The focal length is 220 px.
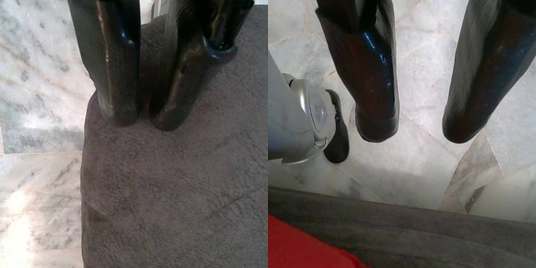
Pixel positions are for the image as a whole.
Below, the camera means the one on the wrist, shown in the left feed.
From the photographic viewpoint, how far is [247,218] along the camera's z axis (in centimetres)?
10.4

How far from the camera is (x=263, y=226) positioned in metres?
0.103

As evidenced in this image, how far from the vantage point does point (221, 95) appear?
0.336 feet

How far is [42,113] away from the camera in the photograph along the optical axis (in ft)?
2.050

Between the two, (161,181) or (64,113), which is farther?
(64,113)

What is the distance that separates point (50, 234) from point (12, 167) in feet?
0.769

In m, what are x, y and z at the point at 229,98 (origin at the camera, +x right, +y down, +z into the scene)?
(0.045, -0.017, 0.102)

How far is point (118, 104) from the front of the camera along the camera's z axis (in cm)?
7.2

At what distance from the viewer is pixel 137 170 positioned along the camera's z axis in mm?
109

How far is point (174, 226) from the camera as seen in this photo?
0.354 feet

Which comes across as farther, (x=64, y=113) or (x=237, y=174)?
(x=64, y=113)

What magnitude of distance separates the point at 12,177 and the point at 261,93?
2.319 feet

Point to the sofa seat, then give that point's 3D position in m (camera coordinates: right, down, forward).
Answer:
(215, 190), at (0.039, 0.027, 0.105)

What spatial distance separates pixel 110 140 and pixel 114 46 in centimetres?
6.1

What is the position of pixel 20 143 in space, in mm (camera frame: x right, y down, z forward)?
(-324, 26, 638)

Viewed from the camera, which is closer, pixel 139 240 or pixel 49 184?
pixel 139 240

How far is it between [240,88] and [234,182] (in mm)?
45

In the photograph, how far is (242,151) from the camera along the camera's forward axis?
103 millimetres
